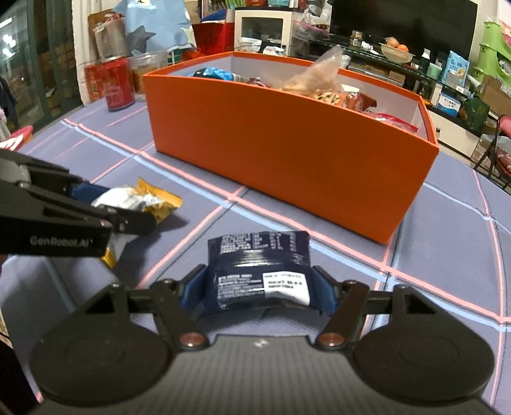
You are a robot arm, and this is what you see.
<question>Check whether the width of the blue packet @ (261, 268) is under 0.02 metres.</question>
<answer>No.</answer>
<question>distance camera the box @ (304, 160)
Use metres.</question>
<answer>0.178 metres.</answer>
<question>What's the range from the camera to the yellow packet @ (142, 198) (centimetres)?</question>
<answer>17.0 centimetres.</answer>
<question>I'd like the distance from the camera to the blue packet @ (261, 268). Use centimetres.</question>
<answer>11.9 centimetres.</answer>
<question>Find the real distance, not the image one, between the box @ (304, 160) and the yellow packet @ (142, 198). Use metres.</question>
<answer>0.130 metres.</answer>
